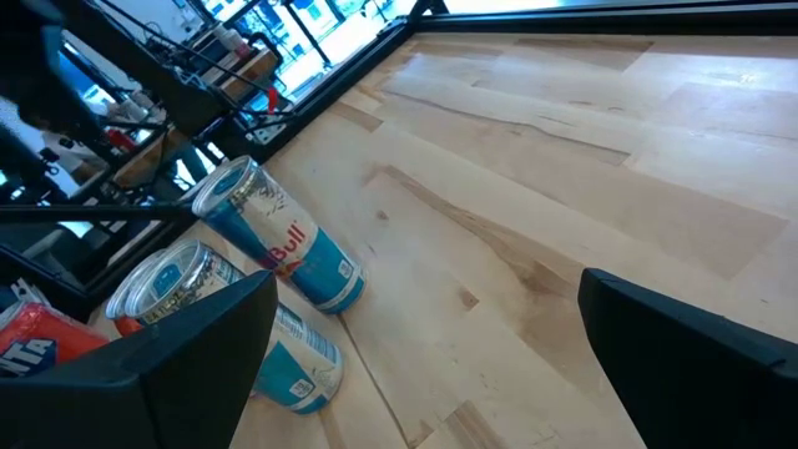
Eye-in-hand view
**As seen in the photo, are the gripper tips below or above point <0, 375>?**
Above

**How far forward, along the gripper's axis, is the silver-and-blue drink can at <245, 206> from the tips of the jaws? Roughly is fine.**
Roughly 15 centimeters

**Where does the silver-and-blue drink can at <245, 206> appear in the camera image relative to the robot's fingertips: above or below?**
Above

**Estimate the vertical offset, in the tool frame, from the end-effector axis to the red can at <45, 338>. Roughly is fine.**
Down by 17 centimeters

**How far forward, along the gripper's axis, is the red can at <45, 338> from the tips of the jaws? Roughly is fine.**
Roughly 22 centimeters

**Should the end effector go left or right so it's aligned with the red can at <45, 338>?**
Left

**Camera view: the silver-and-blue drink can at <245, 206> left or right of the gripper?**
Left

